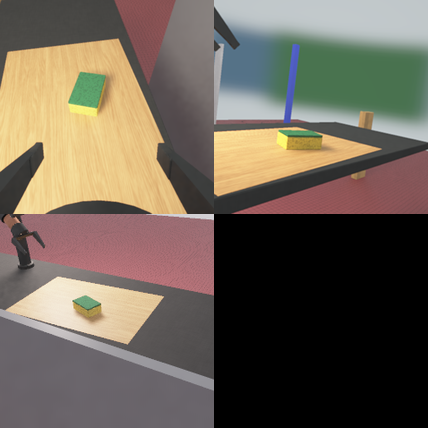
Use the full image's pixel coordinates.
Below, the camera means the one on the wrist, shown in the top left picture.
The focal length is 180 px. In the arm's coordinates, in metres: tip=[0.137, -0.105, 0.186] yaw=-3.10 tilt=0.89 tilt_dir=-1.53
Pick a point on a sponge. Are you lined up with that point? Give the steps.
Sponge: at (87, 94)
Where the gripper would land if lowered vertically: (99, 198)
Error right in the image: about -0.028 m
Error up in the image: about 0.212 m
Image right, in the arm's axes = (cos(yaw), sin(yaw)) = (cos(-3.10), sin(-3.10)) = (-0.999, -0.042)
Image up, in the arm's axes = (-sin(yaw), cos(yaw)) = (0.042, -0.999)
Move = error right * image right + error up * image up = -0.028 * (-0.999, -0.042) + 0.212 * (0.042, -0.999) = (0.037, -0.211) m
New position = tip + move = (0.137, -0.105) + (0.037, -0.211) = (0.174, -0.316) m
Length of the move = sqrt(0.037^2 + (-0.211)^2) = 0.214 m
Lined up (within 0.02 m)? 0.214 >= 0.02, so no
